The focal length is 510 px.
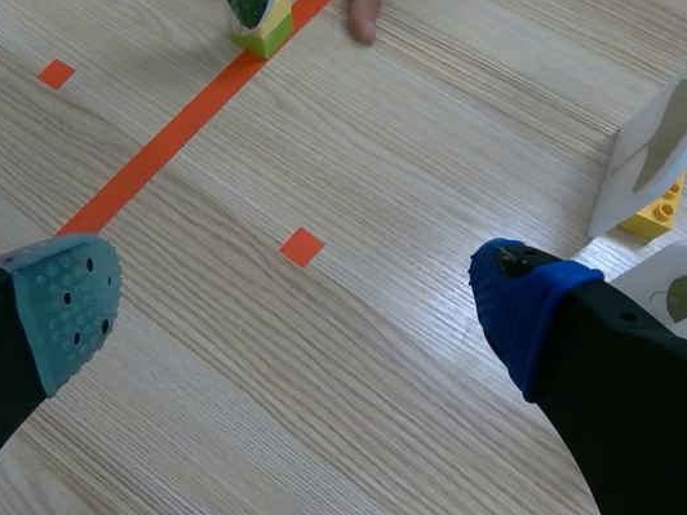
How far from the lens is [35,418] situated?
0.27 meters

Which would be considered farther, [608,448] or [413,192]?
[413,192]

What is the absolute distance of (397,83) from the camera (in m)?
0.35

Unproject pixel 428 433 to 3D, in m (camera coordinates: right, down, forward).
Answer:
(0.045, 0.094, 0.273)

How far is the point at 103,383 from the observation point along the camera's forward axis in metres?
0.28

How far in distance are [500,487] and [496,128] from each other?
22.2 centimetres

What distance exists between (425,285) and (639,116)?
173 mm

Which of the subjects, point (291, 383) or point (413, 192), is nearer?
point (291, 383)

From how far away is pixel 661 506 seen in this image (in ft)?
0.23

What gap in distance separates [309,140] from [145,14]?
0.538ft

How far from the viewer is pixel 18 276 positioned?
89mm

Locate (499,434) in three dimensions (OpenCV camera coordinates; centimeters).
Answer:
(8.4, 9.5, 27.3)

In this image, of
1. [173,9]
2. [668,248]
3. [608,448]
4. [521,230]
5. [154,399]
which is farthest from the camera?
[173,9]

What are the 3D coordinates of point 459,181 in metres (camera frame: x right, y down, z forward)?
(0.075, -0.049, 0.326)

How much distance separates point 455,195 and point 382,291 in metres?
0.08

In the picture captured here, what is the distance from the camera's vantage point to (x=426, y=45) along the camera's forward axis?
362 millimetres

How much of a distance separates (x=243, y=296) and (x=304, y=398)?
0.223 ft

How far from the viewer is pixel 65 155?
32.3 cm

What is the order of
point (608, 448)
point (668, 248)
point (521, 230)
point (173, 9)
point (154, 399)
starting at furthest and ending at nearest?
point (173, 9)
point (521, 230)
point (154, 399)
point (668, 248)
point (608, 448)

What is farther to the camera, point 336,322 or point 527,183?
point 527,183

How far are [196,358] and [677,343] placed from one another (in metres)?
0.25

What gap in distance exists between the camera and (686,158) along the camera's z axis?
235 mm

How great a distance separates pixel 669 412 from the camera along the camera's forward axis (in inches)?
2.73
